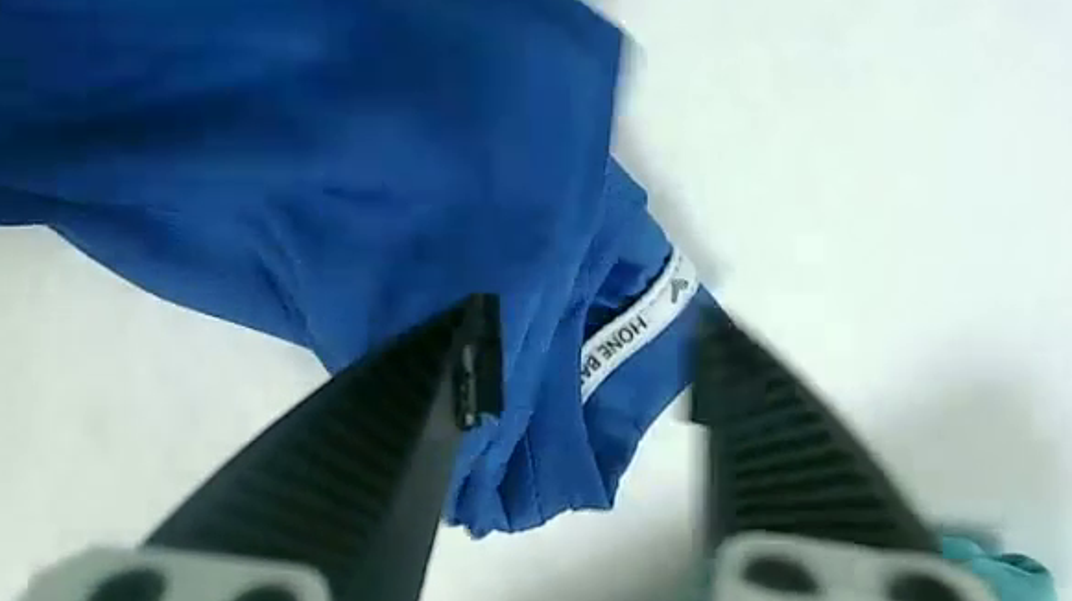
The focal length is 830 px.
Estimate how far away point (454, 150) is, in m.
0.17
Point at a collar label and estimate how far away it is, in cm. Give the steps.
Pixel: (641, 316)
Edge pixels: (581, 382), (692, 264)
Size in pixels = √((692 - 581)² + (382 - 264)²) = 162 px
True size ≈ 3.8 cm
Distance from the camera = focal length · true size / size in pixels = 830 · 3.8 / 162 = 19.5 cm
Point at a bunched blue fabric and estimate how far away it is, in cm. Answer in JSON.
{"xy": [310, 113], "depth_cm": 16.7}
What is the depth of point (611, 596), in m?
0.23
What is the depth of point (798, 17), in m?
0.19
